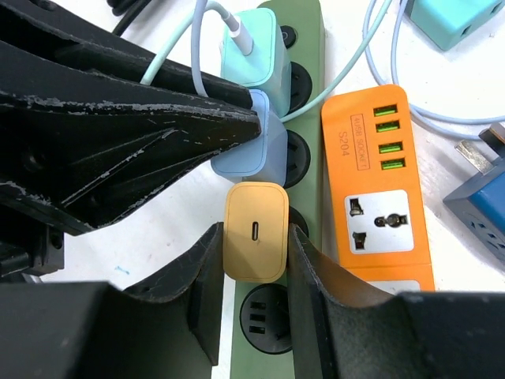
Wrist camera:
Operator: A list sorted from nearest to farthest from the camera puts the yellow plug before the green power strip. Is that order correct or wrong?
Robot: correct
Operator: Of the statements the yellow plug is nearer or the green power strip is nearer, regarding closeness to the lens, which one holds?
Robot: the yellow plug is nearer
Operator: Which side of the photo, top or bottom, should a crop start from so that the yellow plug disappears before the green power strip?
Robot: bottom
